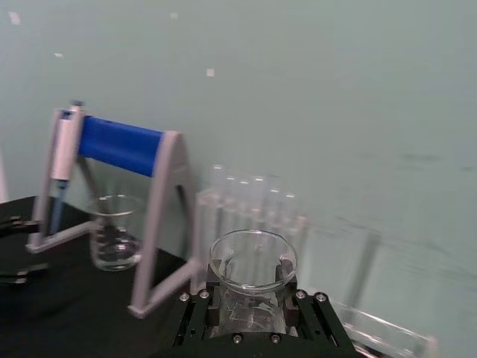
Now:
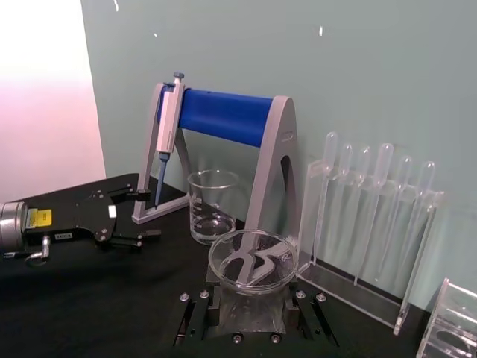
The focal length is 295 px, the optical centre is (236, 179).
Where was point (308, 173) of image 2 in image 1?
[199, 201]
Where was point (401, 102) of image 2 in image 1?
[275, 140]
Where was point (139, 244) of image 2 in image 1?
[21, 280]
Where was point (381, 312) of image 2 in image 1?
hidden
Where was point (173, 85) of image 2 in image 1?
[69, 112]
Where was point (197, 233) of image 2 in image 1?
[99, 260]
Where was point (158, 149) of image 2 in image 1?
[54, 177]
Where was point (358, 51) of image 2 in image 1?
[241, 93]
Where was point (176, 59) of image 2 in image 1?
[80, 83]
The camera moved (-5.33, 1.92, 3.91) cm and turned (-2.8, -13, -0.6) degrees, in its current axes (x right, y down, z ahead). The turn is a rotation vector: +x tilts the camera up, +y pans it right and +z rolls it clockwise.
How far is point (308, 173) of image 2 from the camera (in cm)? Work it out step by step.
Same point in image 1: (199, 201)
Lens distortion: small
Corrected for the turn = (199, 201) rotated by (2.8, 13, 0.6) degrees = (266, 186)
Shift in x = 266 − 308 = -42 px
Pixels from centre = 266 − 236 = 30 px
Depth = (focal length × move right − pixels from centre × move ahead) / shift = (295 × (-5.33) − 30 × 3.91) / (-42) = (-1572.35 − 117.3) / (-42) = -1689.65 / (-42) = 40.2 cm
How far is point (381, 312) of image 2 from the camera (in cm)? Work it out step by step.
Same point in image 1: hidden, so can't triangulate
Estimated depth ≈ 39.2 cm
